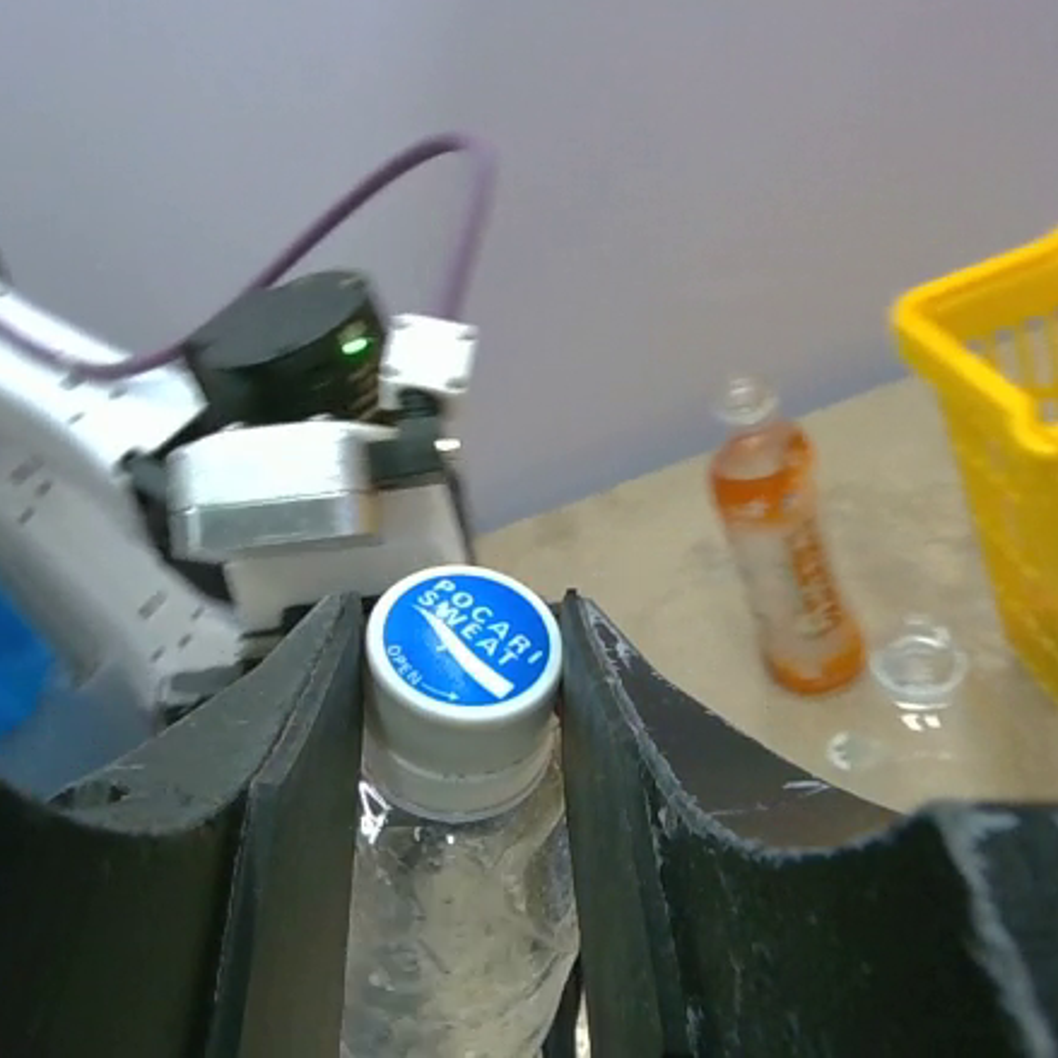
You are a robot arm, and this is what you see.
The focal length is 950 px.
Which side should I shove the wet bottle at pixel (762, 466) from, right or left, so it slides out of the frame across the closer side edge? -> left
From the camera's view, would pushing the cap at pixel (463, 647) on its left side make it slide toward the wet bottle at pixel (762, 466)? -> yes
